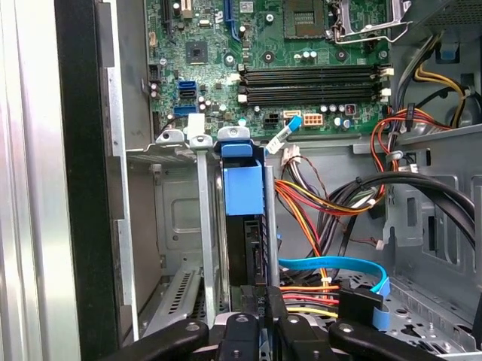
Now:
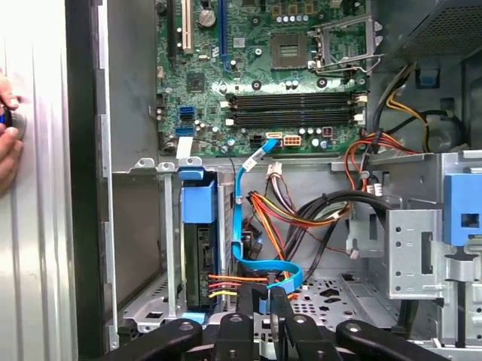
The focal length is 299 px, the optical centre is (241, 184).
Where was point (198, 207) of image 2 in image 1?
[246, 193]
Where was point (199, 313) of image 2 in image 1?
hidden
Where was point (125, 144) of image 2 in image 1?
hidden
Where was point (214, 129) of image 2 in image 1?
[221, 108]
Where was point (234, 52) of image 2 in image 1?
[241, 18]
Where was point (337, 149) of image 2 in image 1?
[359, 129]
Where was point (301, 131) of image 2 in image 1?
[323, 108]
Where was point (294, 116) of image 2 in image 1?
[312, 92]
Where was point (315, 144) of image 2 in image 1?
[338, 123]
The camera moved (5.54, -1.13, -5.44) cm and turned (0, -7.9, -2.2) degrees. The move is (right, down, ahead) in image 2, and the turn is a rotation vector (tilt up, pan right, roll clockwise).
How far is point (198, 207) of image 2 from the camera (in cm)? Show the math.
Same point in image 1: (246, 193)
Lens distortion: small
With the camera's turn undone = (246, 193) rotated by (0, 7.9, 2.2) degrees = (287, 194)
Parallax in x = 287 - 198 = 89 px
Pixels from centre = 287 - 241 = 46 px
Depth = (focal length · move right - pixels from centre · move ahead) / parallax = (299 · 5.54 - 46 · (-5.44)) / 89 = (1656.46 - (-250.24)) / 89 = 1906.7 / 89 = 21.4 cm
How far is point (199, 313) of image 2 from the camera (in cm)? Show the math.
Same point in image 1: hidden, so can't triangulate
Depth ≈ 21.5 cm
